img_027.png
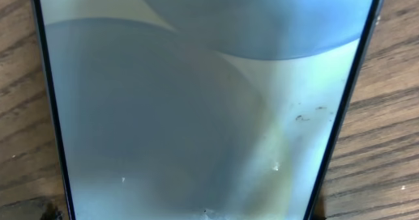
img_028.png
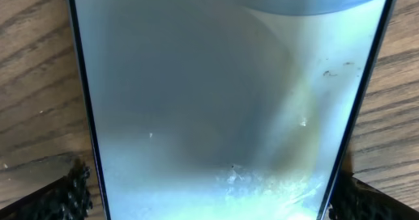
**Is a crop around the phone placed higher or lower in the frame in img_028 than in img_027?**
higher

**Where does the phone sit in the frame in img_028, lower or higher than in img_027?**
higher

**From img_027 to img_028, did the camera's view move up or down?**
down

